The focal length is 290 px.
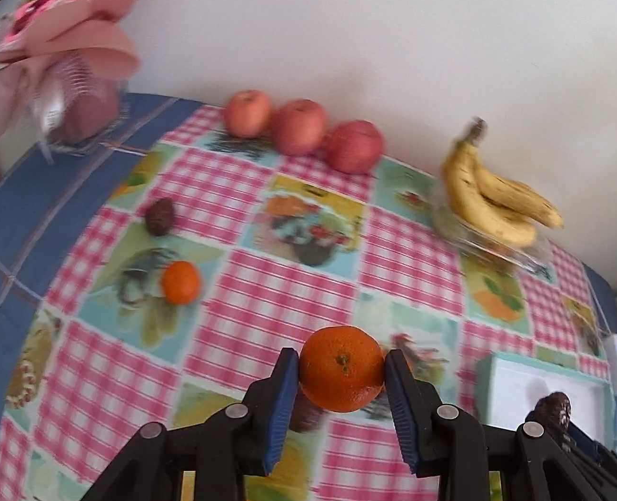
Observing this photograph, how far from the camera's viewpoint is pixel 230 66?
1.236ft

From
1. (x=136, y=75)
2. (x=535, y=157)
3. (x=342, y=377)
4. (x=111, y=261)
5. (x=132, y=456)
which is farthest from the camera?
(x=136, y=75)

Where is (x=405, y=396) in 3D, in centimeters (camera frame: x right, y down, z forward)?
(2.9, 4.4, 7.8)

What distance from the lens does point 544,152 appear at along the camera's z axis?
331mm

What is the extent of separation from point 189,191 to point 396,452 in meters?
0.32

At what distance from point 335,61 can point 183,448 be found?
0.43 metres

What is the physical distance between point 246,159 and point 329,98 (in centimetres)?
15.7

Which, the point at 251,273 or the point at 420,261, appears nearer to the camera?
the point at 251,273

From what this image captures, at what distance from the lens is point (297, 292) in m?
0.26

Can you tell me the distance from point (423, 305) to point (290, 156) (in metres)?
0.25

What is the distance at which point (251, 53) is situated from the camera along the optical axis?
0.36 metres

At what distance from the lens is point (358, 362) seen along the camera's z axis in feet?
0.35

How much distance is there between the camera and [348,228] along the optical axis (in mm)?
310

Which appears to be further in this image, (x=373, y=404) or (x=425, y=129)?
(x=425, y=129)

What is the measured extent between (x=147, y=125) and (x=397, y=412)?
46.4cm

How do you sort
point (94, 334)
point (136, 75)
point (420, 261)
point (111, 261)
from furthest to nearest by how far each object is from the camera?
point (136, 75) → point (420, 261) → point (111, 261) → point (94, 334)

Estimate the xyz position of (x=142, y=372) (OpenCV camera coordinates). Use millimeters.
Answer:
(-133, 90, 188)

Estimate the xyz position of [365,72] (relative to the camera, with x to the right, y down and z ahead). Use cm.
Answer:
(7.2, -25.0, 34.8)

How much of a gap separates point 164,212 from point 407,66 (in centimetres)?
34.8

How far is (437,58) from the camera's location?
0.994 ft

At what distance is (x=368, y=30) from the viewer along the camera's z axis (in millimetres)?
302

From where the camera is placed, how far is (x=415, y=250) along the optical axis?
0.31 metres
